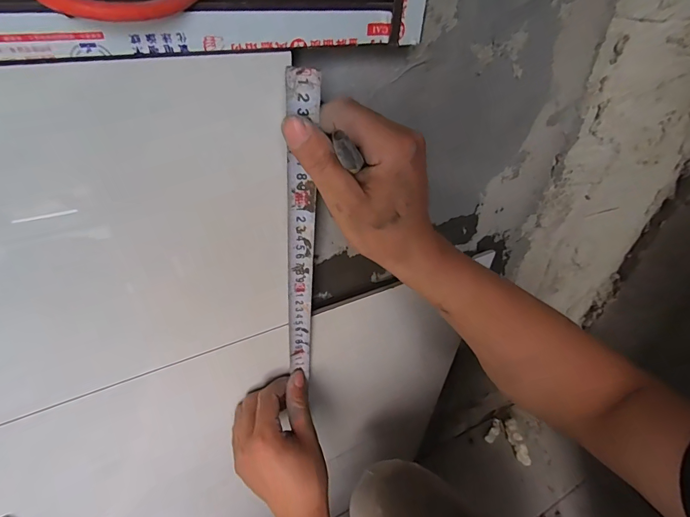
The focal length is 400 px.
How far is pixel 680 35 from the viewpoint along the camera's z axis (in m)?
0.517

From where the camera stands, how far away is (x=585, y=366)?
13.37 inches

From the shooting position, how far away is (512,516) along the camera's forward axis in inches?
40.35

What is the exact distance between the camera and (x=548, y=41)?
1.317 feet

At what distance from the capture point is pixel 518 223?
599mm

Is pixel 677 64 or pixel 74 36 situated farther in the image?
pixel 677 64

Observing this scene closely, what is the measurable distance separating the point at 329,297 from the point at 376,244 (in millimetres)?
187

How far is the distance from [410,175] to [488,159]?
231 millimetres

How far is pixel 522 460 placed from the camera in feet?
3.538

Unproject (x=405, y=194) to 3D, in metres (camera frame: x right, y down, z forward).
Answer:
(0.043, -0.045, 0.278)

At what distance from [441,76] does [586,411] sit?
32.3cm

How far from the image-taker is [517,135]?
464mm

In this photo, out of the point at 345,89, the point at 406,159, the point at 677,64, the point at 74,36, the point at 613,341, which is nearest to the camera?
the point at 74,36

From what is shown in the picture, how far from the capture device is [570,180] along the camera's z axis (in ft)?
1.947

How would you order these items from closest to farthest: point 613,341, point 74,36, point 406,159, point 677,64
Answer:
point 74,36
point 406,159
point 677,64
point 613,341

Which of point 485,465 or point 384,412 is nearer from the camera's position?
point 384,412

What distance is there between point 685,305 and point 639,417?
2.373ft

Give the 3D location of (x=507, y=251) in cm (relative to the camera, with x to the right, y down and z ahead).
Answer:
(25.8, -1.1, 62.9)

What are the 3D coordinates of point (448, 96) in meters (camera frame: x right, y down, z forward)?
(0.097, -0.152, 0.373)

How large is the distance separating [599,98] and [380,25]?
0.378 meters

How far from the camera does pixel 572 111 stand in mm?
496

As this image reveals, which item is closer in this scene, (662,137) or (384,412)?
(662,137)

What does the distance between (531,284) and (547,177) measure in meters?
0.249
